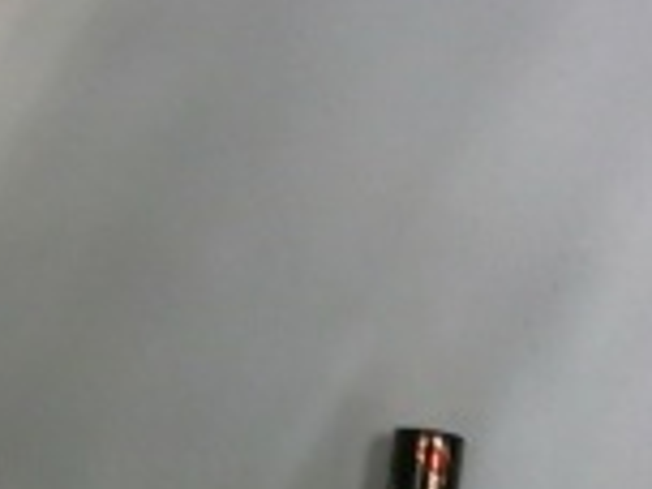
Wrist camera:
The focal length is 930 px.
From the lens, the spot at [36, 79] is about 210 millimetres away.
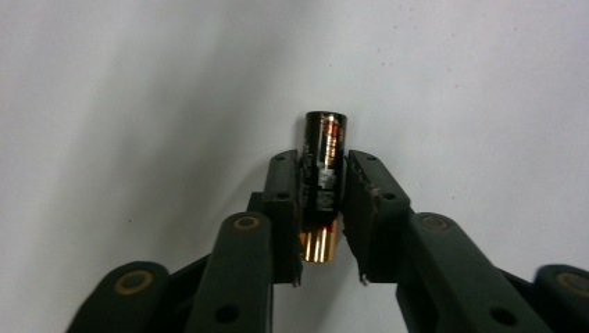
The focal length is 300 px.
From the lens, the spot at [68, 193] is about 114 millimetres away.
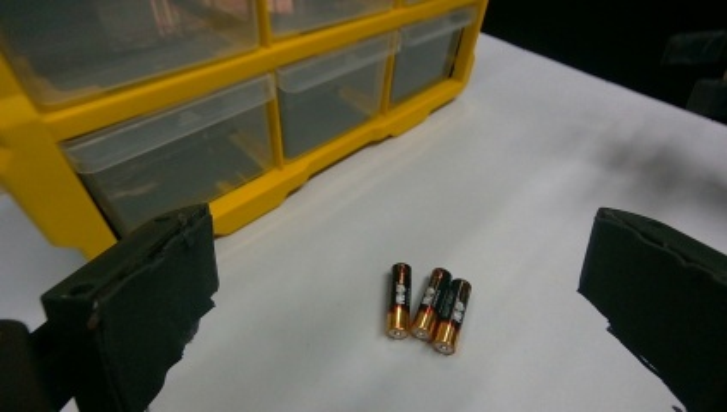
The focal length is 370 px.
From the lens, the spot at [30, 263] is about 243 millimetres away.
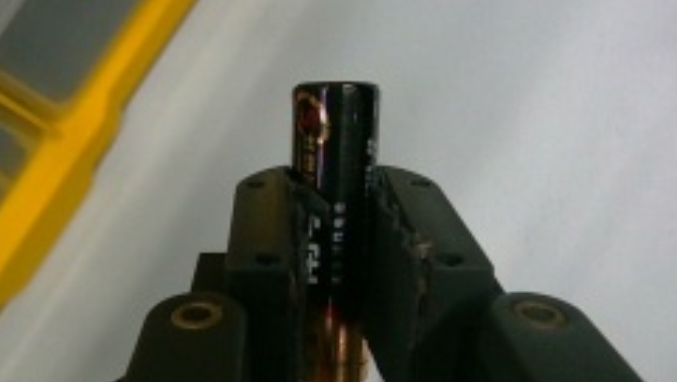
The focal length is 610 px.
From the lens, the spot at [282, 366] is about 75 millimetres away.
